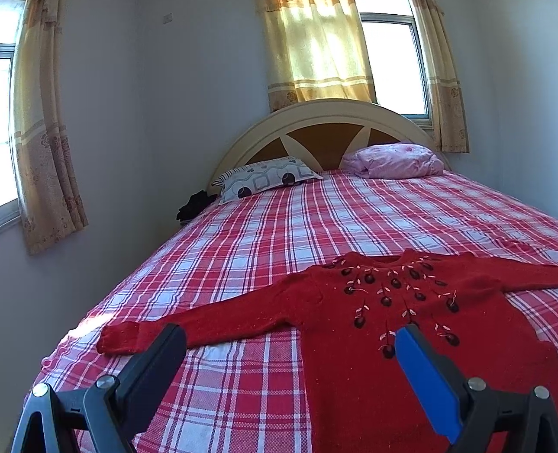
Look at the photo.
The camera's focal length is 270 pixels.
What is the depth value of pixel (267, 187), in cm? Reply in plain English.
Pixel (267, 187) has a depth from the camera of 153.9 cm.

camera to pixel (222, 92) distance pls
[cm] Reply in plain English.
Pixel (222, 92) has a depth from the camera of 187.9 cm.

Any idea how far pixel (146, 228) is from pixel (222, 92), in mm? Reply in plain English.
Measured in 3D, the distance from pixel (146, 228) to pixel (222, 92) is 1217 mm.

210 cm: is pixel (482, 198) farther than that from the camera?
no

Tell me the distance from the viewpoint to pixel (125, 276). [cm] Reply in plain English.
Pixel (125, 276) is at a depth of 158.8 cm.

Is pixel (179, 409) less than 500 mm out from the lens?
yes

